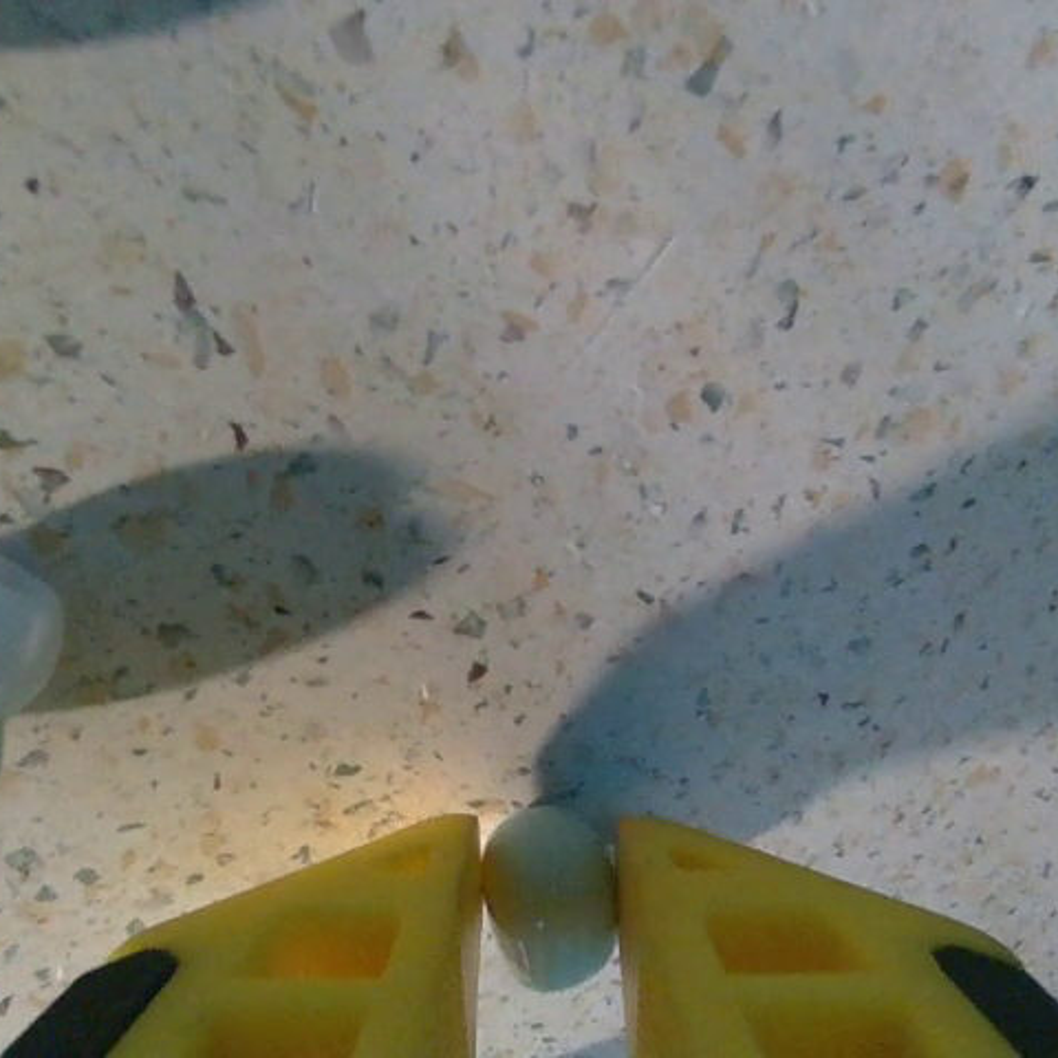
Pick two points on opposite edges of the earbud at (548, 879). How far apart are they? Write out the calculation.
Actual size ~ 2.0 cm
Edge pixels: (546, 805), (552, 990)
Size in the image = sqrt((552 - 546)**2 + (990 - 805)**2) = 185 px
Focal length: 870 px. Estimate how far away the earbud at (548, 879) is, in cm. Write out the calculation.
Distance = focal length * actual size / size in the image = 870 * 2.0 / 185 = 9.4 cm
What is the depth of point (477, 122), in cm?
6.3
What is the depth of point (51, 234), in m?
0.057
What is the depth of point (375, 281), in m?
0.066
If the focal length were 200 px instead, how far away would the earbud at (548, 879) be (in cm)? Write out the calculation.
Distance = focal length * actual size / size in the image = 200 * 2.0 / 185 = 2.2 cm
